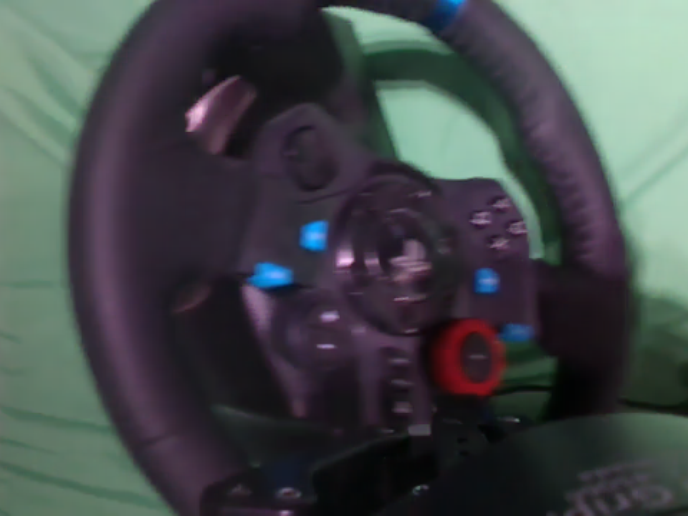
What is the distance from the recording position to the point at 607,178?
34.3 cm

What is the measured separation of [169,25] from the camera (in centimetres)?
21.3

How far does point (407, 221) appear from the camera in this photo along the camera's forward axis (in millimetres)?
285

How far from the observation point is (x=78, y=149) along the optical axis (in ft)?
0.673

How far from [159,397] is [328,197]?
10.8 centimetres

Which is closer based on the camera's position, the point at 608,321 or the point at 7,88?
the point at 608,321

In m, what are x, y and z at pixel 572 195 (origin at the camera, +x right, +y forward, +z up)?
(0.120, 0.342, 0.033)

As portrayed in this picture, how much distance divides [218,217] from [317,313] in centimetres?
5.6

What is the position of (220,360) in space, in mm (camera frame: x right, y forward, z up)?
(-64, 337, -53)

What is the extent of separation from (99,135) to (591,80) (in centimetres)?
31.5

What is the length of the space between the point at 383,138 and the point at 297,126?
6.14 inches

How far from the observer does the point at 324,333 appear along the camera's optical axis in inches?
9.91

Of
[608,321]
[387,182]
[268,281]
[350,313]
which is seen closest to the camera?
[268,281]

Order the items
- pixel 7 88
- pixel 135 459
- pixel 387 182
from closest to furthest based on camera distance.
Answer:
1. pixel 135 459
2. pixel 387 182
3. pixel 7 88

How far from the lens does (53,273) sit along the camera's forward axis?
0.496m

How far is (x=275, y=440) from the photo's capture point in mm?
350

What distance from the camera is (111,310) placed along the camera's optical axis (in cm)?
19.6

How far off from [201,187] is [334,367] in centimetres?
8.9

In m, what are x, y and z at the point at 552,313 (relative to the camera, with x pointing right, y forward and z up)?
(0.103, 0.321, -0.027)

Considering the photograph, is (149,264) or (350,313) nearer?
(149,264)

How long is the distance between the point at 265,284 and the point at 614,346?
0.622 ft

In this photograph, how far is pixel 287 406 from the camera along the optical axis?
32.8cm

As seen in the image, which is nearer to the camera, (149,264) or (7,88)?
(149,264)
